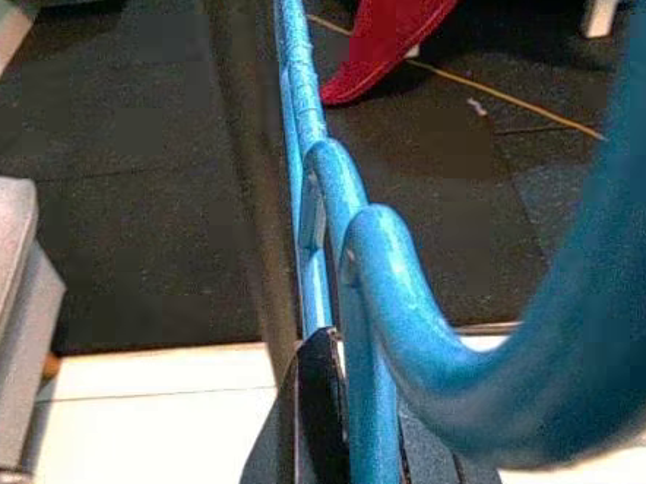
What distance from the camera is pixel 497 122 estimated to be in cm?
127.4

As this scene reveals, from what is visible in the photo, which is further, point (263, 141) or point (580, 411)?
point (263, 141)

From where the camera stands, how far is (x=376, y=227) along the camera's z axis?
0.225 feet

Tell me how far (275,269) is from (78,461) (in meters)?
0.712

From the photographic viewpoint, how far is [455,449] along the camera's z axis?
62mm

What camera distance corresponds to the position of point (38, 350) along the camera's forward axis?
74.0 centimetres

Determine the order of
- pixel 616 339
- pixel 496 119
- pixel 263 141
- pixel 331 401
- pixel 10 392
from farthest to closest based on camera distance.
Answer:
pixel 496 119 → pixel 10 392 → pixel 263 141 → pixel 331 401 → pixel 616 339

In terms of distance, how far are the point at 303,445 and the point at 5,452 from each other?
0.697m

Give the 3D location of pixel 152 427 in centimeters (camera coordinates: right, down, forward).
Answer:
(-24.8, 26.9, 84.1)

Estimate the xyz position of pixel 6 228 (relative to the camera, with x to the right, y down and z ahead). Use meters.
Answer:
(-0.373, -0.016, 0.683)

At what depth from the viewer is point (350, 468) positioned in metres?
0.071

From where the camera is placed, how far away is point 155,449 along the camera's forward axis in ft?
2.685

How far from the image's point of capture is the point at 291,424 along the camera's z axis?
77 millimetres

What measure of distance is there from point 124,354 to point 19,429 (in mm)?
260

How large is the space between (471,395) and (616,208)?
23mm

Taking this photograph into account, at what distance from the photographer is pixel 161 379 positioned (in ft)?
2.939

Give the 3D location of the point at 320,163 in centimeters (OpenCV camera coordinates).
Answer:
(0.0, -1.3, 9.7)

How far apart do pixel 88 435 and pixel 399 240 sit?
0.888 meters

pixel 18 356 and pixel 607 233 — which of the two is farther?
pixel 18 356

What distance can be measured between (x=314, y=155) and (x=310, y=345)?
0.032 meters

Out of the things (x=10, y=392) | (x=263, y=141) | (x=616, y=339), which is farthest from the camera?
(x=10, y=392)

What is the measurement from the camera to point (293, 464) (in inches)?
2.82

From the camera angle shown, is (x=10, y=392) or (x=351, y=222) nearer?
(x=351, y=222)
